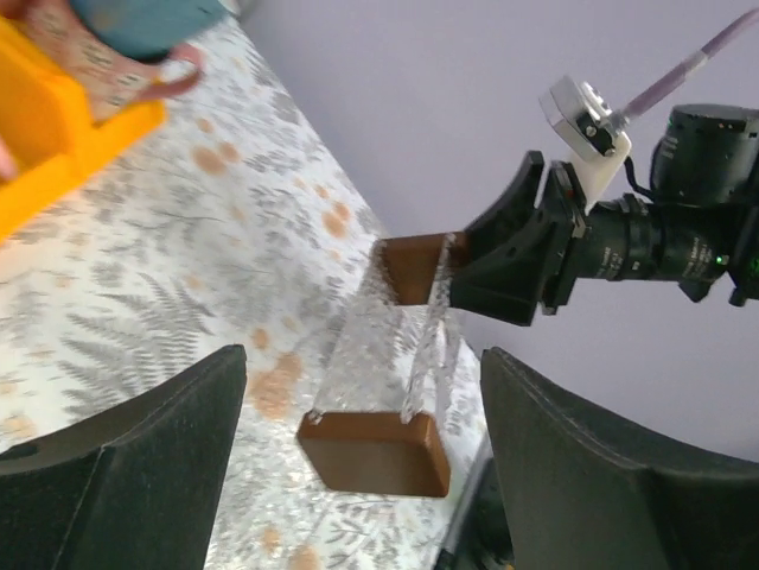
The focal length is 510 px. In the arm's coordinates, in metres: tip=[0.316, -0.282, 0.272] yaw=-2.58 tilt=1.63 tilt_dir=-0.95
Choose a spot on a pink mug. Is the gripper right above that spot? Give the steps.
Pink mug: pixel (119, 80)
Spot straight below the gripper: (42, 562)
Offset right in the picture ≈ -0.108 m (as if seen from straight overhead; perspective puts the point's pixel right of the landing spot)
Offset up in the picture ≈ 0.285 m
Picture right, in the arm's axes = (cos(yaw), sin(yaw)) = (cos(-2.58), sin(-2.58)) = (-0.846, -0.533)
Picture up, in the arm's axes = (-sin(yaw), cos(yaw)) = (0.533, -0.846)
Move = offset right * picture right + offset up * picture up = -0.108 * (-0.846, -0.533) + 0.285 * (0.533, -0.846) = (0.243, -0.184) m
Goal = tip + move = (0.316, -0.282) + (0.243, -0.184) = (0.559, -0.466) m
Length of the move = sqrt(0.243^2 + (-0.184)^2) = 0.305 m
Lined up (within 0.02 m)? 0.305 >= 0.02, so no
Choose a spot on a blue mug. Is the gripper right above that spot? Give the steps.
Blue mug: pixel (140, 26)
Spot straight below the gripper: (42, 562)
Offset right in the picture ≈ -0.112 m (as if seen from straight overhead; perspective puts the point's pixel right of the landing spot)
Offset up in the picture ≈ 0.276 m
Picture right, in the arm's axes = (cos(yaw), sin(yaw)) = (cos(-2.58), sin(-2.58)) = (-0.846, -0.533)
Picture up, in the arm's axes = (-sin(yaw), cos(yaw)) = (0.533, -0.846)
Move = offset right * picture right + offset up * picture up = -0.112 * (-0.846, -0.533) + 0.276 * (0.533, -0.846) = (0.242, -0.174) m
Goal = tip + move = (0.316, -0.282) + (0.242, -0.174) = (0.558, -0.456) m
Length of the move = sqrt(0.242^2 + (-0.174)^2) = 0.298 m
Lined up (within 0.02 m)? 0.298 >= 0.02, so no
